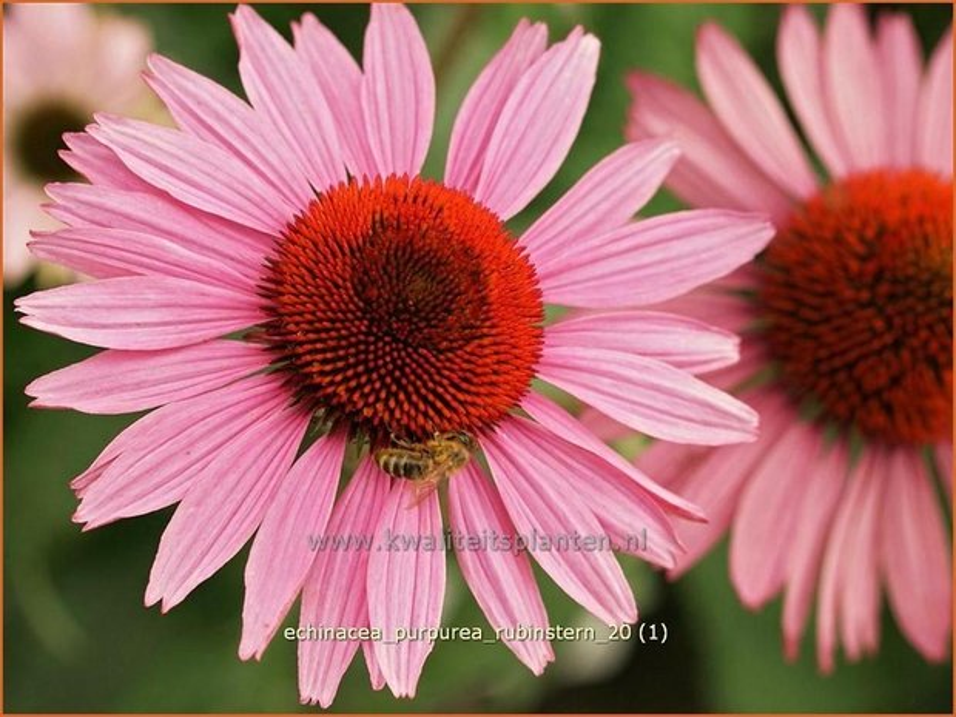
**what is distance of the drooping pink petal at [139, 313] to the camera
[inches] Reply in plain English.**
The distance between the lens and the drooping pink petal at [139, 313] is 8.7 inches.

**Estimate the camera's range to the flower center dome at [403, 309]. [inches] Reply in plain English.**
The distance between the camera and the flower center dome at [403, 309] comes out to 9.1 inches.

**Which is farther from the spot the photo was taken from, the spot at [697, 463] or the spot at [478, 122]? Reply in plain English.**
When the spot at [697, 463] and the spot at [478, 122] are compared by camera distance, the farther is the spot at [697, 463].

